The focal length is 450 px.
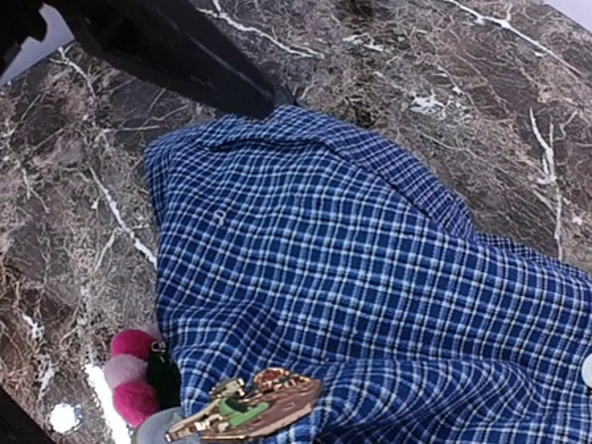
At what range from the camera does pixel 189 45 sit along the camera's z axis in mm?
85

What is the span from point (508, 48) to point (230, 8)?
31.6cm

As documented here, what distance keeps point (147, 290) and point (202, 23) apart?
26.4 cm

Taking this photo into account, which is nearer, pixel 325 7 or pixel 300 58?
pixel 300 58

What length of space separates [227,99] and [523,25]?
45.1 cm

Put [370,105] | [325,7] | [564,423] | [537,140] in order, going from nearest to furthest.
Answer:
[564,423], [537,140], [370,105], [325,7]

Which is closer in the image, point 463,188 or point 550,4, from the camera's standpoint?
point 463,188

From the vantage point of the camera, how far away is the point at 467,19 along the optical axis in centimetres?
42.8

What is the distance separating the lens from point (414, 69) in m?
0.40

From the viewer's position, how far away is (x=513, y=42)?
0.40m

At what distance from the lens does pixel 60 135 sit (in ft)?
1.40

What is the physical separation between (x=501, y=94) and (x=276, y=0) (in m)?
0.28

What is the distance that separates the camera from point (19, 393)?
286 mm

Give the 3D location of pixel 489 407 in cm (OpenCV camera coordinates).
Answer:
(5.4, 5.1, 11.0)

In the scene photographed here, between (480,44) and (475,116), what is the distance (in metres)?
0.11

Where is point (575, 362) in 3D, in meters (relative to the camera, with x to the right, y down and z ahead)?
(0.093, 0.046, 0.126)

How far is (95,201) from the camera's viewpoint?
14.58 inches

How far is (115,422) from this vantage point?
269 millimetres

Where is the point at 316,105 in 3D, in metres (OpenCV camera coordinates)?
(0.018, -0.102, 0.388)

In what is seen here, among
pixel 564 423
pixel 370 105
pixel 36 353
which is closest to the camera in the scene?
pixel 564 423

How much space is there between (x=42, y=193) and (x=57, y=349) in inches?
6.41

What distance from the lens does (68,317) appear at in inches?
12.40
